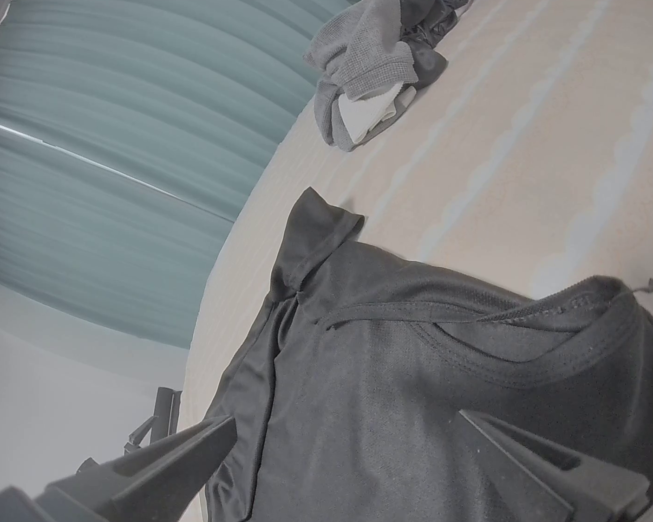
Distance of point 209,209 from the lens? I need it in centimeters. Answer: 153.6
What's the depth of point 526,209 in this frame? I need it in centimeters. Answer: 10.5
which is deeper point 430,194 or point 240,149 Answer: point 240,149
